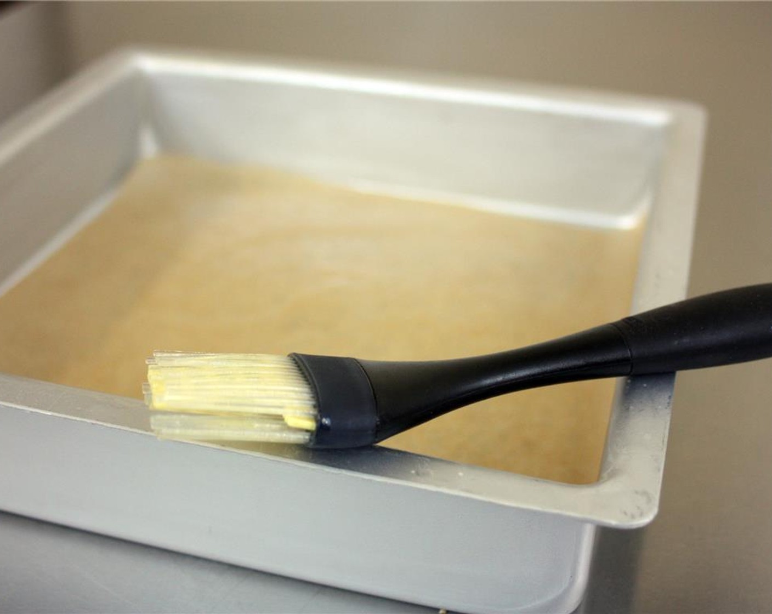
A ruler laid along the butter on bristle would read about 4.7 cm.
